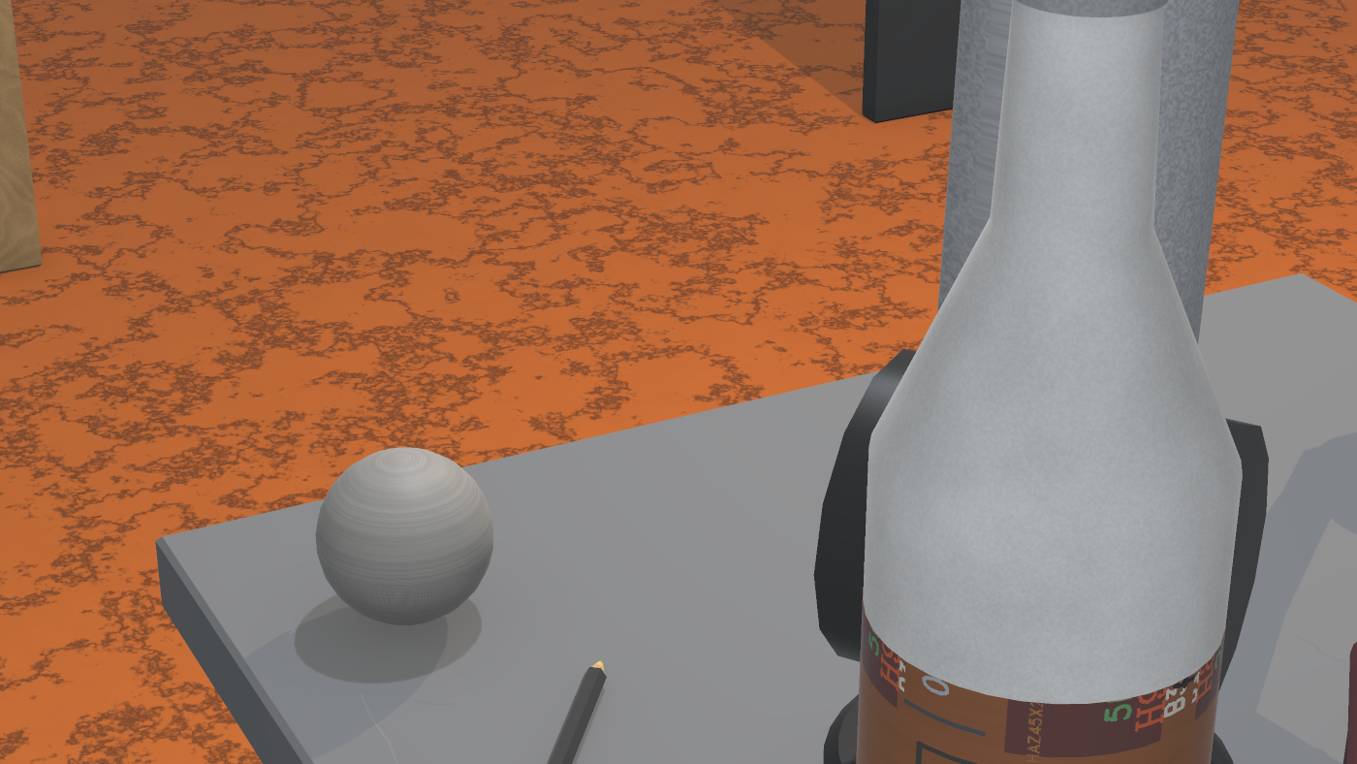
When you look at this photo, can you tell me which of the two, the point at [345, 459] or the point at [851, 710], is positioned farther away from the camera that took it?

The point at [345, 459] is further away.

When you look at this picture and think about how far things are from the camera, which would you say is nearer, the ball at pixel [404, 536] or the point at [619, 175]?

the ball at pixel [404, 536]

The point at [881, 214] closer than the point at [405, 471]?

no

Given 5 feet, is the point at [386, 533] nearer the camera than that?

yes

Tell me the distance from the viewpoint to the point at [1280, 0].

Roughly 12.8 feet.

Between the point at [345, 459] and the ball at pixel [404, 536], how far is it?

My estimate is 5.8 feet.

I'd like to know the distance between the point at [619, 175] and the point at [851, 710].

Roughly 8.3 feet.

